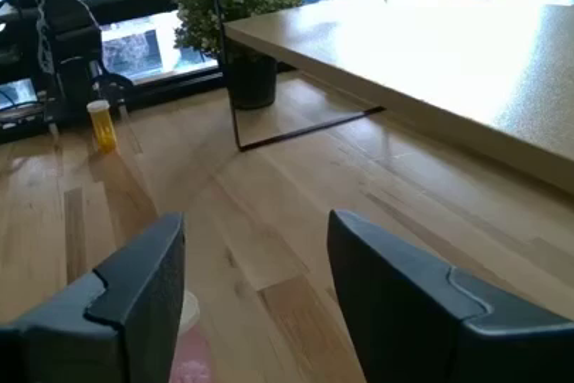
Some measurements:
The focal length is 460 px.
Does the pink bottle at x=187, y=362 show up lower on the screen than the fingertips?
Yes.
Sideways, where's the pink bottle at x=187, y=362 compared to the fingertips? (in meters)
I'd say 0.030 m to the left.
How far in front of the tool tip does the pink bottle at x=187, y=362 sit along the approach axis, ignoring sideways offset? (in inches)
Something like 4.9 in.
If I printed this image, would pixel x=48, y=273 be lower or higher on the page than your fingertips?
Pixel x=48, y=273 is lower in the image.
